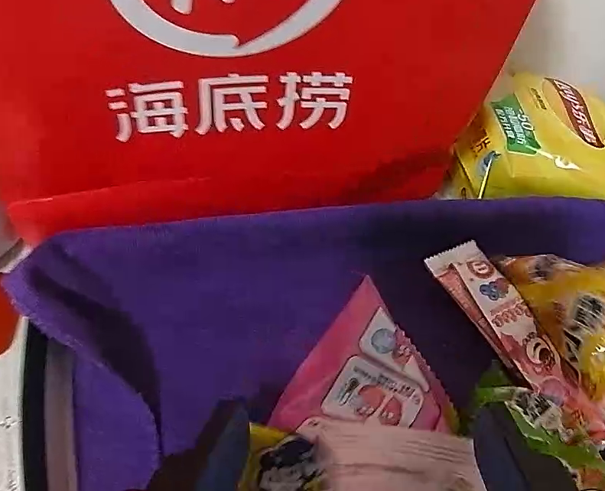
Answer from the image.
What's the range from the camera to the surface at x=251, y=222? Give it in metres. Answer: 0.213 m
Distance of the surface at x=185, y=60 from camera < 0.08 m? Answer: No
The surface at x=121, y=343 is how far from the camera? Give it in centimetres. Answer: 19.9 cm
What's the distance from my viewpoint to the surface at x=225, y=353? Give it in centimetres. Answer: 20.7 cm
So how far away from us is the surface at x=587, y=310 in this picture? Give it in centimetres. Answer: 18.3 cm
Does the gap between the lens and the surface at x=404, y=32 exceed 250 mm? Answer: No
